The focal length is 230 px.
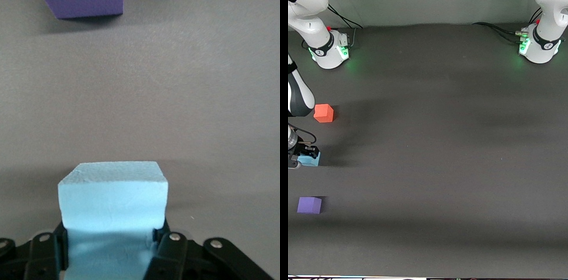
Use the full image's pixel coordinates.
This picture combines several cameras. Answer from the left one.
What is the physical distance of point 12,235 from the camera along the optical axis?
0.219 m

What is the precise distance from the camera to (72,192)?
11.7 centimetres

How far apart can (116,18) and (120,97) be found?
7.2 cm

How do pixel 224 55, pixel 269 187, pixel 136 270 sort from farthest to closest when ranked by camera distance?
1. pixel 269 187
2. pixel 224 55
3. pixel 136 270

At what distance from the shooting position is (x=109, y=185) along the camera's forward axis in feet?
0.389

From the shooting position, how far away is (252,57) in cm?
22.4

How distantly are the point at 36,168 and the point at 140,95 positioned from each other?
0.405 ft

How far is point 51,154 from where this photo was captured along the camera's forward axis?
0.703 feet

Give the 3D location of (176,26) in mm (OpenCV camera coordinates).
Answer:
(34, -106, 213)

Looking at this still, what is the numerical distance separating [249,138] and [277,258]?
0.136 m

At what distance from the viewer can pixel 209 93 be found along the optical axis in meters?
0.224

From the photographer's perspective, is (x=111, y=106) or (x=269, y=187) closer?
(x=111, y=106)

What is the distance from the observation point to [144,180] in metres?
0.121

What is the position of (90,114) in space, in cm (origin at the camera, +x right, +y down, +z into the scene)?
(-4.7, -2.5, 21.4)

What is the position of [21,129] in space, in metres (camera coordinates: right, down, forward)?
(-0.114, -0.010, 0.209)

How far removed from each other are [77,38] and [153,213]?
17.0 cm

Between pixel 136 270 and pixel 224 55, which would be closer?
pixel 136 270

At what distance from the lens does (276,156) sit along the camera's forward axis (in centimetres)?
23.8

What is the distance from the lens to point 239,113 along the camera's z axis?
229mm

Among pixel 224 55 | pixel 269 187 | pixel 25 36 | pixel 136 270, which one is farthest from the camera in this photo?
pixel 269 187

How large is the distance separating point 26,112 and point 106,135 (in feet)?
0.260

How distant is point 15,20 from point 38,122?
0.095m

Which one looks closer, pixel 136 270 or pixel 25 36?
pixel 136 270
